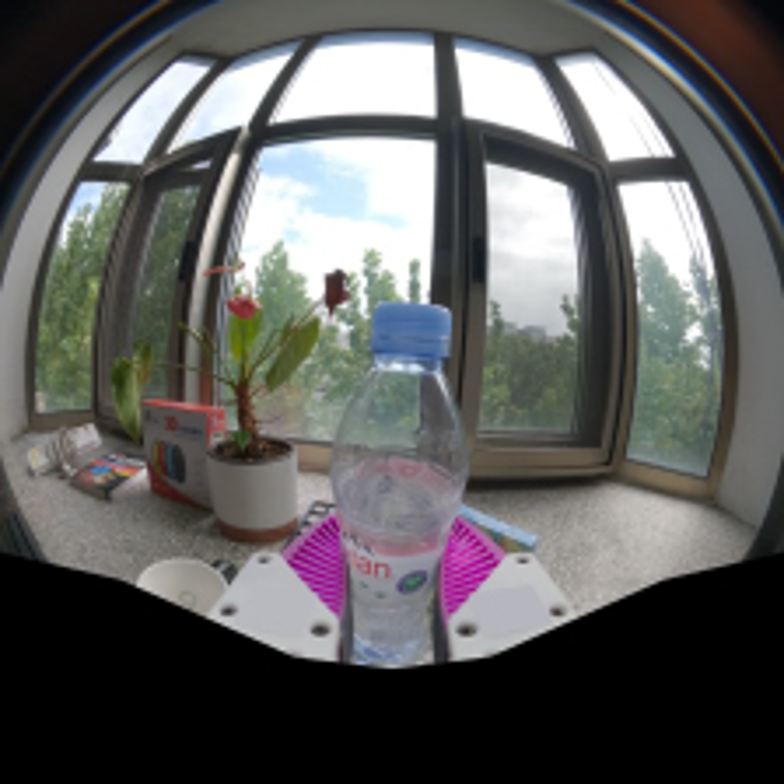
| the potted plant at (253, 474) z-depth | 431 millimetres |
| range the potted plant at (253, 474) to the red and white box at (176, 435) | 229 millimetres |
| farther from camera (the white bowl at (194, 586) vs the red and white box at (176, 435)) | the red and white box |
